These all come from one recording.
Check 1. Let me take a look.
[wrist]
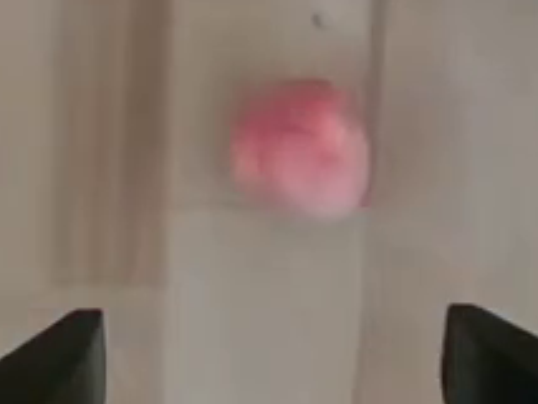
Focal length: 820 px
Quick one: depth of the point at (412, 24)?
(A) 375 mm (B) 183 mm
(B) 183 mm
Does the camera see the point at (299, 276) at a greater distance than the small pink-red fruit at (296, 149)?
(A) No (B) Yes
(B) Yes
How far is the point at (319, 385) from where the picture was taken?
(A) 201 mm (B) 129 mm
(A) 201 mm
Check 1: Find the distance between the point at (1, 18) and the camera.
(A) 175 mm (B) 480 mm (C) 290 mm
(A) 175 mm
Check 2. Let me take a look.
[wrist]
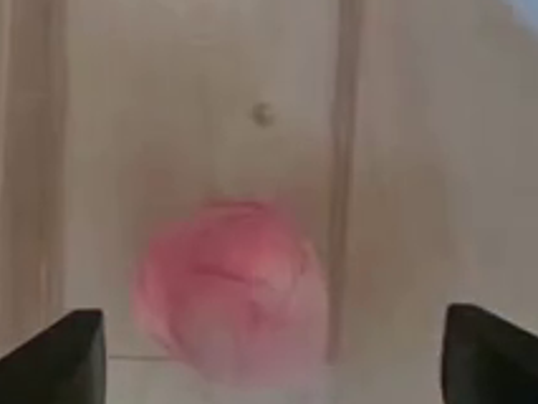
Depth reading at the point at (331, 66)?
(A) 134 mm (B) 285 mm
(A) 134 mm
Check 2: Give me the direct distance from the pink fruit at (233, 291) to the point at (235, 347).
8 mm.
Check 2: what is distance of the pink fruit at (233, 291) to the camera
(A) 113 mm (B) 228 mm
(A) 113 mm
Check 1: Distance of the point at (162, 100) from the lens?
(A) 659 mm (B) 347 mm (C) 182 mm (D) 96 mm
(C) 182 mm
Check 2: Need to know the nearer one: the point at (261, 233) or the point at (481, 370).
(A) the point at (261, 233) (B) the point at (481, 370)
(B) the point at (481, 370)
